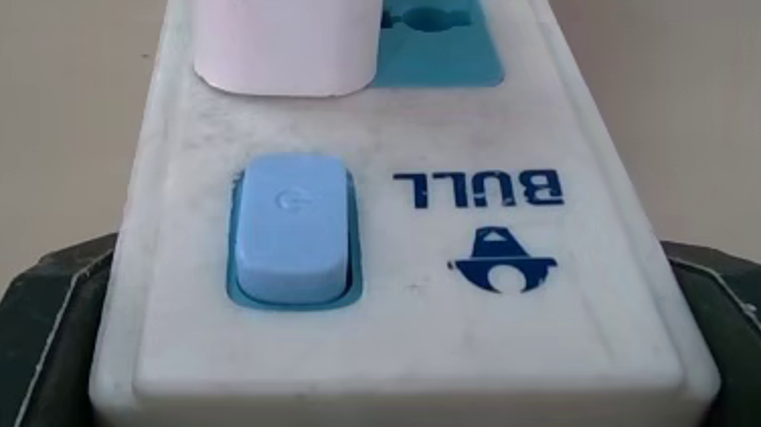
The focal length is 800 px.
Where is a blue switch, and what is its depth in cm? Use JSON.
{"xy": [292, 231], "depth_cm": 7.4}
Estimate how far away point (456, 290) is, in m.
0.07
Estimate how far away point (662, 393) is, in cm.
6.7
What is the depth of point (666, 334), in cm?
6.9
